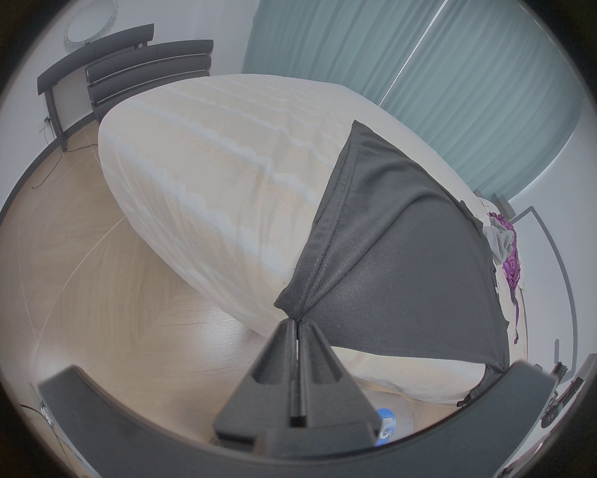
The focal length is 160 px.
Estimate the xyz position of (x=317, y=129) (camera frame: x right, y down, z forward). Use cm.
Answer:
(3.3, -18.6, 24.0)

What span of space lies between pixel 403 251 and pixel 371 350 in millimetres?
113

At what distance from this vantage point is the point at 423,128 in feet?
3.45

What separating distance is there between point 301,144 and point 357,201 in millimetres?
107

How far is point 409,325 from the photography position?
0.14 metres

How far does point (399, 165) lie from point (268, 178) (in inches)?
10.22

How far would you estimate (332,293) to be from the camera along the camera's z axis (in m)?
0.13

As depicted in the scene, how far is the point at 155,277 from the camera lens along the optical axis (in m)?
0.40

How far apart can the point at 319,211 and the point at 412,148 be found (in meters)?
0.58

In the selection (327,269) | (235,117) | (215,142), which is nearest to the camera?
(327,269)

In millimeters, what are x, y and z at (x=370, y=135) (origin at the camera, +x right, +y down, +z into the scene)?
(156, -225, 296)

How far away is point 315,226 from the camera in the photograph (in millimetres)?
141

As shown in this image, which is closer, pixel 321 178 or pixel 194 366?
pixel 321 178

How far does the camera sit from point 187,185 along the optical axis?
127 millimetres

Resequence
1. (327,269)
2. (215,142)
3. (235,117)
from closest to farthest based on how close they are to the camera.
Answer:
(327,269) < (215,142) < (235,117)

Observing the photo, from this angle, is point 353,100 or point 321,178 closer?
point 321,178

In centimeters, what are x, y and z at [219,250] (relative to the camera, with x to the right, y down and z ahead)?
(-6.9, 1.0, 13.4)

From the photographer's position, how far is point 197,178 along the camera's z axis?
0.13m

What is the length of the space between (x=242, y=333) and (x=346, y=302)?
1.442 feet

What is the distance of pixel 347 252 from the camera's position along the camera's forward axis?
13.9cm

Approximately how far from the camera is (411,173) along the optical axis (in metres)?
0.27

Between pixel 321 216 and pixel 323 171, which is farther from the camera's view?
pixel 323 171

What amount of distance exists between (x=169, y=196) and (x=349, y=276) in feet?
0.61
